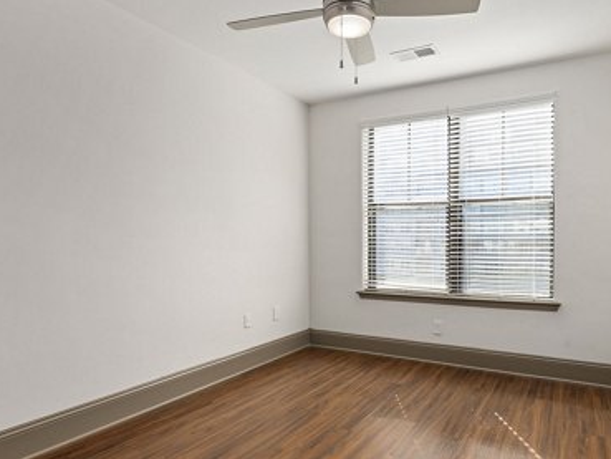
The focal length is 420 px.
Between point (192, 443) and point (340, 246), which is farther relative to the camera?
point (340, 246)

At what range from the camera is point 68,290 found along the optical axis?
8.56ft

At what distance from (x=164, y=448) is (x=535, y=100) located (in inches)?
149

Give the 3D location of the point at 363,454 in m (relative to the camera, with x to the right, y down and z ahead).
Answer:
(0.33, 1.26, 2.20)

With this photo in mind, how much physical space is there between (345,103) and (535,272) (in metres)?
2.58

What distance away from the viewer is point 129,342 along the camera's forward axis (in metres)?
2.90

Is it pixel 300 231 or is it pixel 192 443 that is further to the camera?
pixel 300 231

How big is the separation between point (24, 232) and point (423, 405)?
2686 millimetres

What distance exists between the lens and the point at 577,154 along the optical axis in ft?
10.6

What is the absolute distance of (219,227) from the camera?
11.9 feet

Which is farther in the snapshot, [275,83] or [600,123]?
[275,83]

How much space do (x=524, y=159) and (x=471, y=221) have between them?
69cm

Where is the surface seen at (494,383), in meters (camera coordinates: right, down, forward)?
(1.58, 1.29, 3.22)

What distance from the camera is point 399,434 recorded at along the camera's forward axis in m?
2.41

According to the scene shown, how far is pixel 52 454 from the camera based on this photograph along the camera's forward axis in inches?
94.8

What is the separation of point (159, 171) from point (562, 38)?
10.2 feet

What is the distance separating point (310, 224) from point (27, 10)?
291 centimetres

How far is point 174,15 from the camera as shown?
9.86ft

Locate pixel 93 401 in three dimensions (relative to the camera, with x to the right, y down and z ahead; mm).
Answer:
(-1285, 1073, 2662)

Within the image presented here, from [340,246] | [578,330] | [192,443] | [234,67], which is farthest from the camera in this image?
[340,246]

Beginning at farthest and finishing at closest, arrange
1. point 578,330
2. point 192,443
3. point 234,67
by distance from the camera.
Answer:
point 234,67
point 578,330
point 192,443

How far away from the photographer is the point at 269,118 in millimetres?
4195

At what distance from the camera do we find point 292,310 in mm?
4408
